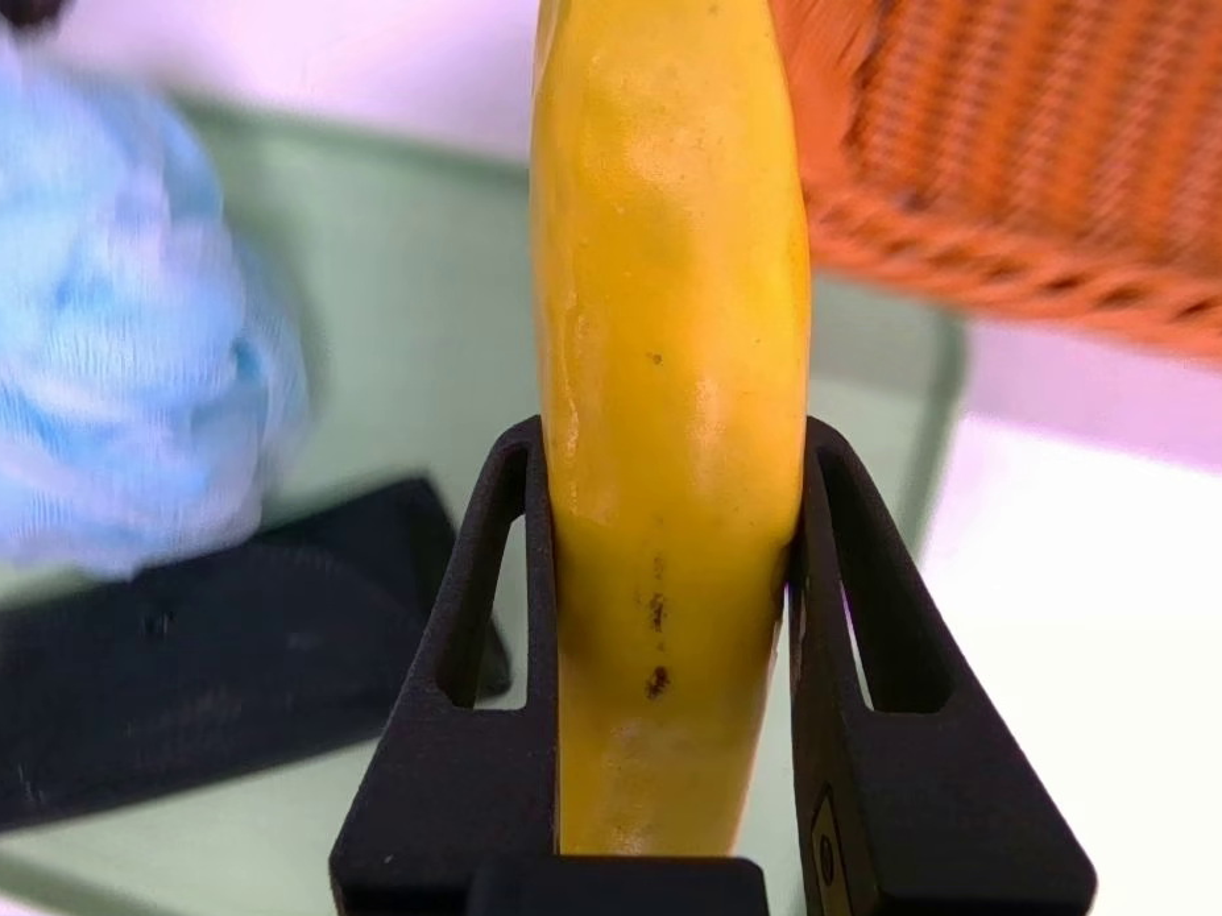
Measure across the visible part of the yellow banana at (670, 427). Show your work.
Actual size ≈ 3.0 cm
Edge pixels: (545, 427), (804, 427)
Apparent size = 804 − 545 = 259 px
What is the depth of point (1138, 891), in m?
0.244
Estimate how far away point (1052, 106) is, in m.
0.237
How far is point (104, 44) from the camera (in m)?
0.295
